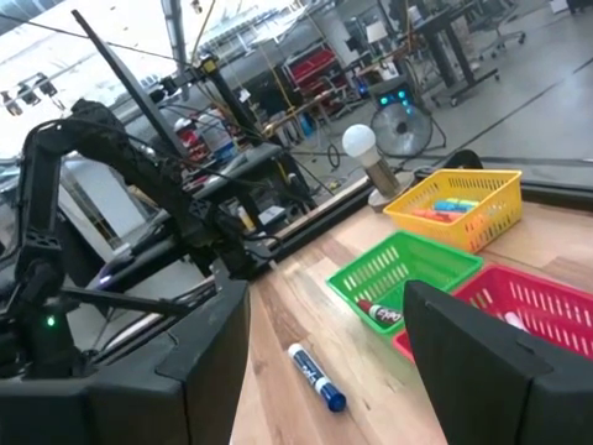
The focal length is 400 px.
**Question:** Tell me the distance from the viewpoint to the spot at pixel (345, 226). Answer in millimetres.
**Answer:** 757mm

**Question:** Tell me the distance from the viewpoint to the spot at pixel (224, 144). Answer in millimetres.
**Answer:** 1626mm

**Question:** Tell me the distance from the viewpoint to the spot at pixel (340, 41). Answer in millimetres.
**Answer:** 3830mm

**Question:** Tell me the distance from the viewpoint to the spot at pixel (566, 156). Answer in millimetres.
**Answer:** 2293mm

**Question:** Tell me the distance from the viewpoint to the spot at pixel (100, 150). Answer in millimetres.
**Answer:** 597mm

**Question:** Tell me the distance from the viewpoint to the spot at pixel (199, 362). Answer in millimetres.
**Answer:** 65mm

